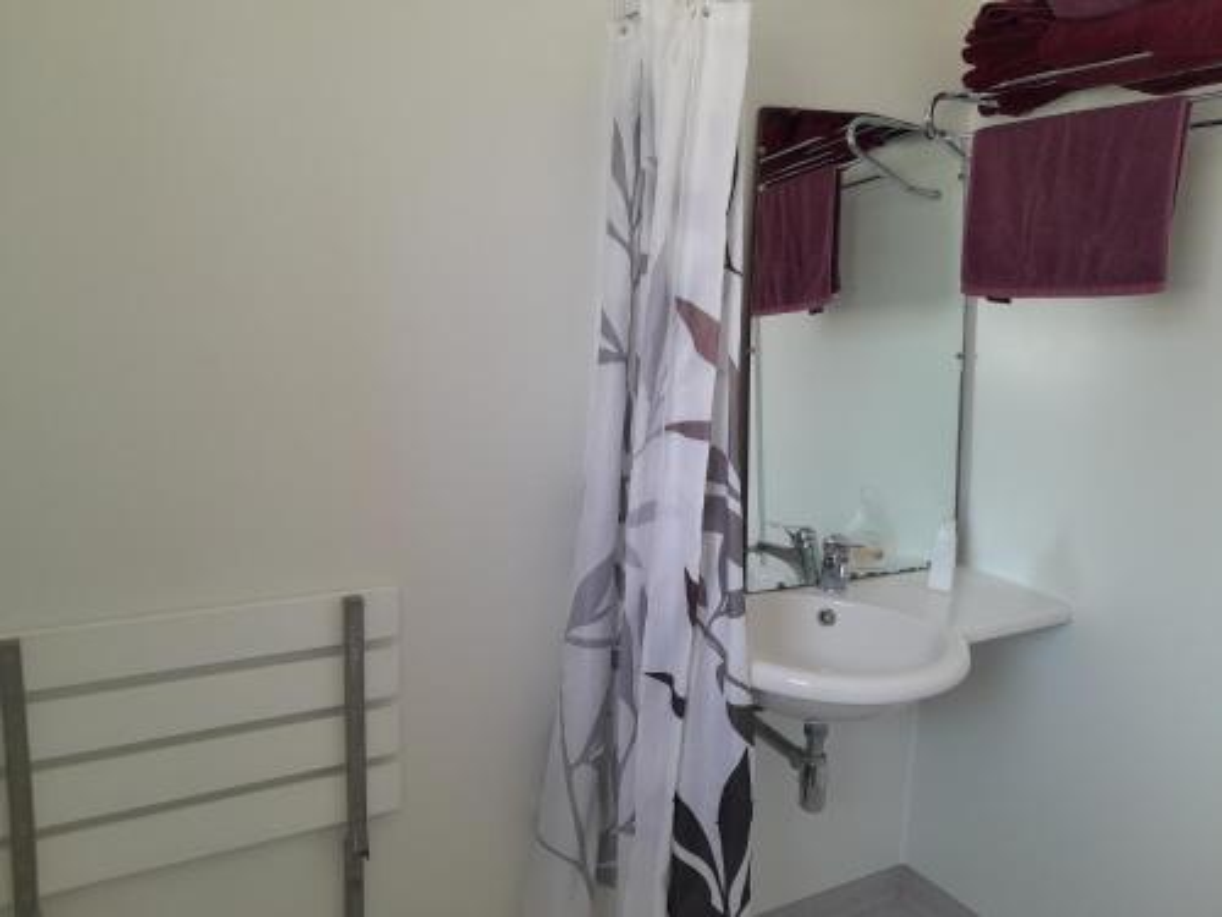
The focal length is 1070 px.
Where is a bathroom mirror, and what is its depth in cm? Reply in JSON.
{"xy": [861, 375], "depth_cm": 243.2}
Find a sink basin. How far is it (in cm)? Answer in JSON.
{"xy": [846, 656], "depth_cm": 224.6}
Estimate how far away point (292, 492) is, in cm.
187.5
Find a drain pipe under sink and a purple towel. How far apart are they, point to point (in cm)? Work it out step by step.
Drain pipe under sink: at (802, 761), depth ≈ 217.1 cm
Purple towel: at (1074, 204), depth ≈ 210.2 cm
Difference across the image ≈ 123.3 cm
Depth difference = 217.1 - 210.2 = 6.9 cm
Distance = sqrt(difference across the image^2 + depth difference^2) = sqrt(123.3^2 + 6.9^2) = 123.5 cm
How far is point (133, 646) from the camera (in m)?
1.77
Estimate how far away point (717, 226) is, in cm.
180.0
